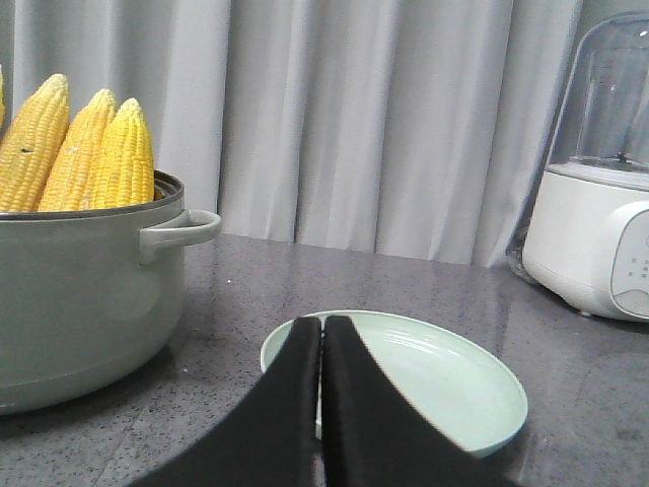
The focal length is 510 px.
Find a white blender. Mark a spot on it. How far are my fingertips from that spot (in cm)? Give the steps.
Where the fingertips would meet: pixel (325, 354), depth: about 12.0 cm
White blender: pixel (604, 193), depth: about 59.8 cm
Ahead = object depth - fingertip depth = 59.8 - 12.0 = 47.8 cm
Right of the fingertips: about 32.6 cm
Down from the fingertips: about -7.1 cm
Distance = sqrt(ahead^2 + right^2 + down^2) = sqrt(47.8^2 + 32.6^2 + (-7.1)^2) = 58.3 cm
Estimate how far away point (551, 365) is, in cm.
49.2
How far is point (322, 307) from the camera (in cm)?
56.9
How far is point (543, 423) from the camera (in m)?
0.39
